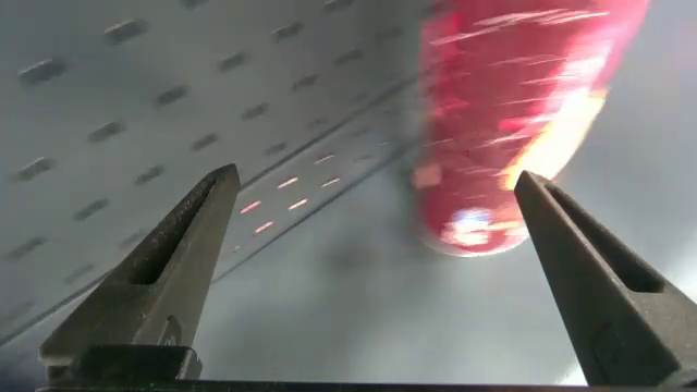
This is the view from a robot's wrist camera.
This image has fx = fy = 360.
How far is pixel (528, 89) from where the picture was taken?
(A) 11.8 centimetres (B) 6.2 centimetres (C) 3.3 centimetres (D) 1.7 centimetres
(A)
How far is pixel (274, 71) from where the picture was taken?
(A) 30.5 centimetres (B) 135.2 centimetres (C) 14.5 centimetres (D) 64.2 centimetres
(C)
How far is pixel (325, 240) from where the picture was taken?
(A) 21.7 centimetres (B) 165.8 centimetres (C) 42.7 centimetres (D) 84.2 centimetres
(A)
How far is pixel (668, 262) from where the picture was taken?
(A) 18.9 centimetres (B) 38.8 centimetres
(A)
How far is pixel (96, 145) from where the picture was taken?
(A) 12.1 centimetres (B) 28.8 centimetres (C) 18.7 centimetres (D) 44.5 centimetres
(A)
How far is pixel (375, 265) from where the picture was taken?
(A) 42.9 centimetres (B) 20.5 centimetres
(B)
